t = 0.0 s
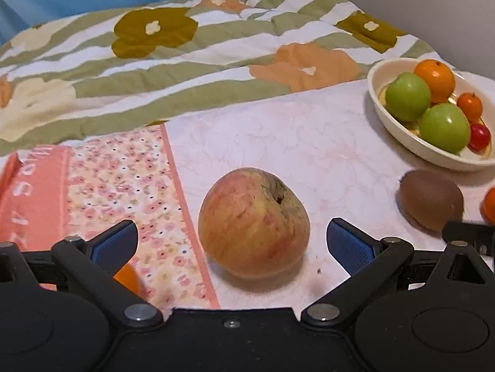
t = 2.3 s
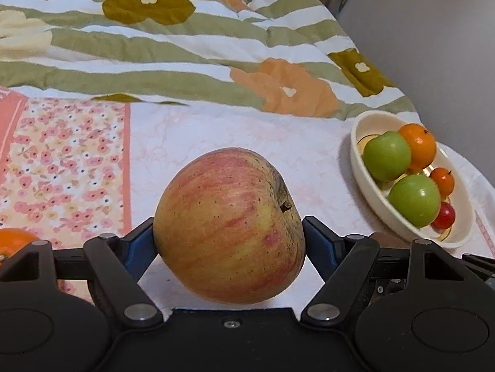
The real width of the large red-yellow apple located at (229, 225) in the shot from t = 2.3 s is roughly 6 cm.
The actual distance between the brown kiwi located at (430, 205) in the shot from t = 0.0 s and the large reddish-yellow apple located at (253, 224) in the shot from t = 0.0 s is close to 15 cm.
